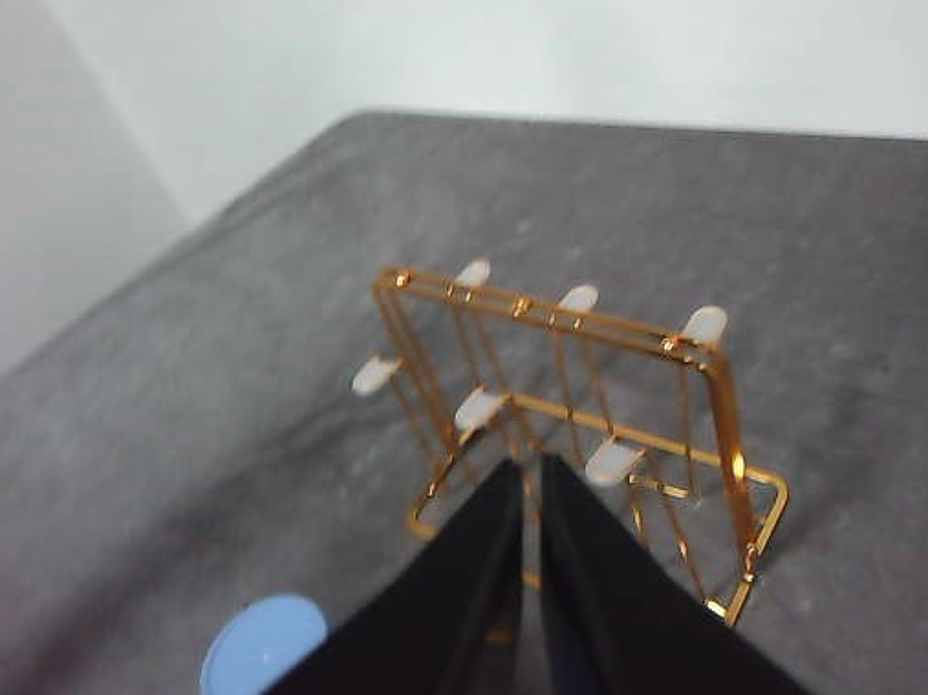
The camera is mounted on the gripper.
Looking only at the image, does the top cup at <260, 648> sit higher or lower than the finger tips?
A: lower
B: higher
A
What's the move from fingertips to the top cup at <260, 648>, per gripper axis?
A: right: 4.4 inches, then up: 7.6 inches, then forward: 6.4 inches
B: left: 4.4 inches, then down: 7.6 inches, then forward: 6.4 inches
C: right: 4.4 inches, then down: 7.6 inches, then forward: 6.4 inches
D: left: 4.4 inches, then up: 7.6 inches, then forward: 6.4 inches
B
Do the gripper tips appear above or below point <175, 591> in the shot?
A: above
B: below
A
